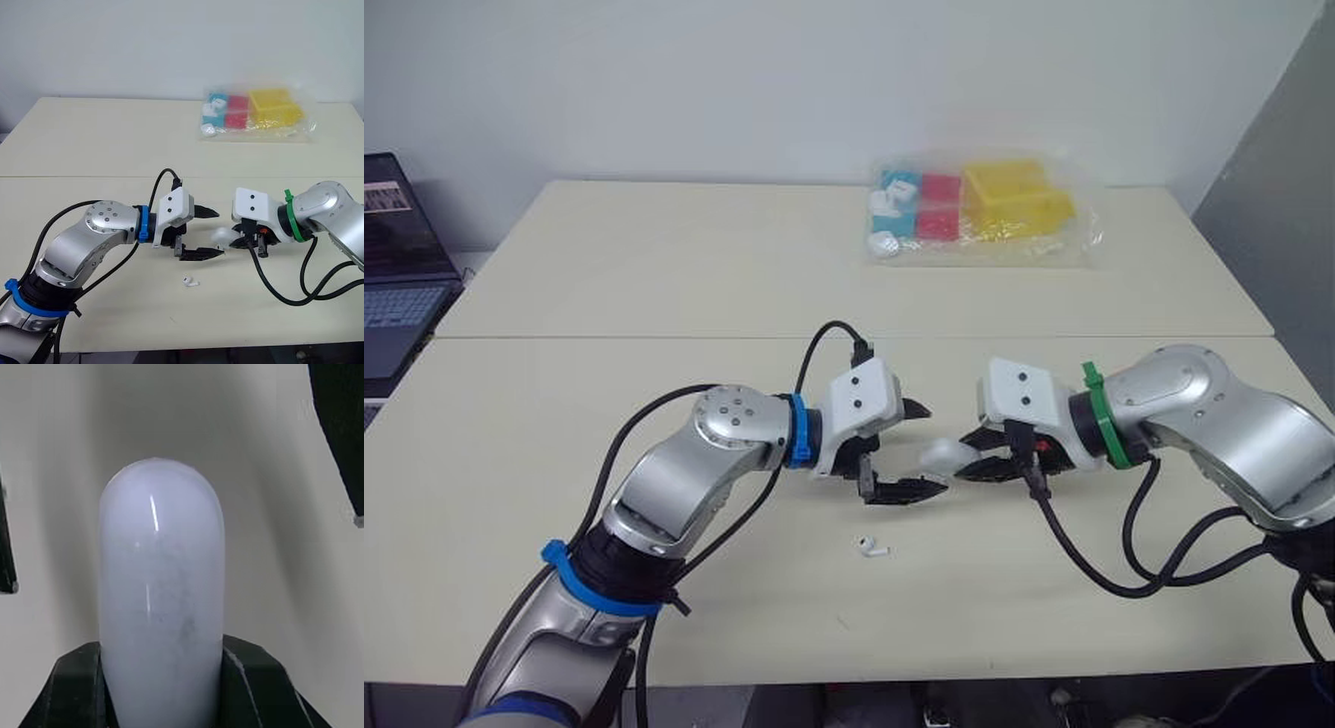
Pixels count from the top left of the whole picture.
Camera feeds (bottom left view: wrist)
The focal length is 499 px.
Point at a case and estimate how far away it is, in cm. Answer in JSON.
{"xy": [159, 605], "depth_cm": 7.5}
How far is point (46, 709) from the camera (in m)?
0.071
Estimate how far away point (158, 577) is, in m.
0.074
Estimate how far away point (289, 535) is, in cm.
19.0
